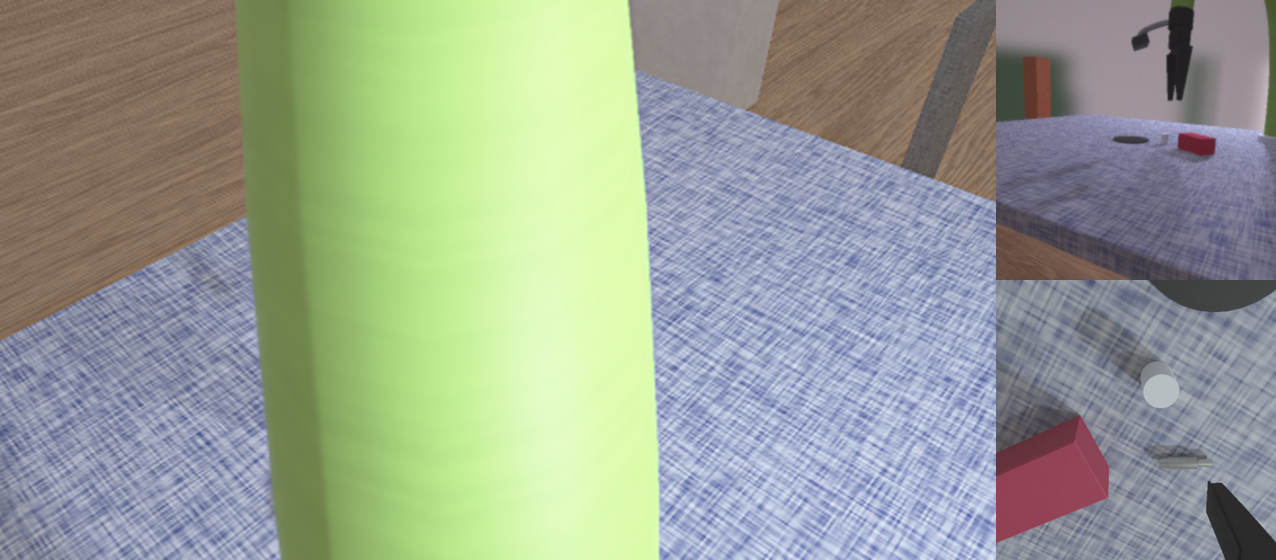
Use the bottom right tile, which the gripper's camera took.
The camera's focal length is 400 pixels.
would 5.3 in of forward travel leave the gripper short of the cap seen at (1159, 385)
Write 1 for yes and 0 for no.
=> 0
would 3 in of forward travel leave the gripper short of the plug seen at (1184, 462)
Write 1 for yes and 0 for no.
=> 1
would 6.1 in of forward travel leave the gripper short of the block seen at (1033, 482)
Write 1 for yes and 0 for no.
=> 0
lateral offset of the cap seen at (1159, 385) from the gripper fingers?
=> Probably 0.041 m right.
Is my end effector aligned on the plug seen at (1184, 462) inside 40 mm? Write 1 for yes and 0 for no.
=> 0
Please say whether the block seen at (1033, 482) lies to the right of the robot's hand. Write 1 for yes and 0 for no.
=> 0
